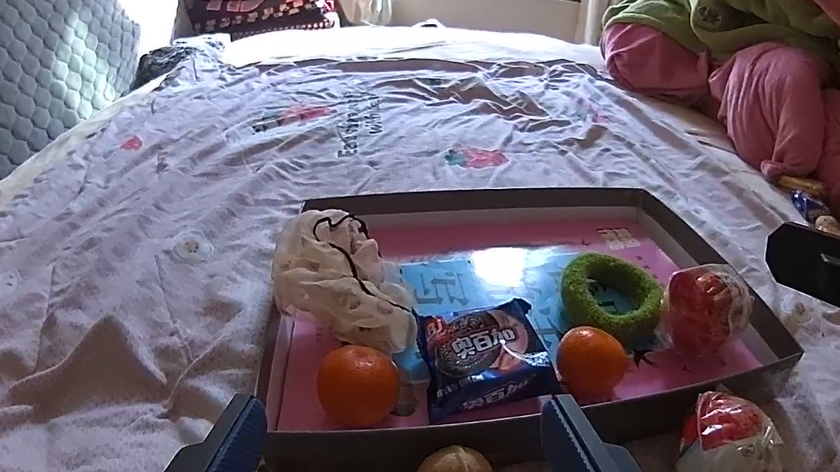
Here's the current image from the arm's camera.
Question: Out of the green scrunchie and the blue biscuit packet at (482, 359), which one is the farther away?
Answer: green scrunchie

Question: Let's figure out how wide the blue biscuit packet at (482, 359) is. Answer in centimeters. No need to be exact. Digits only.
Answer: 6

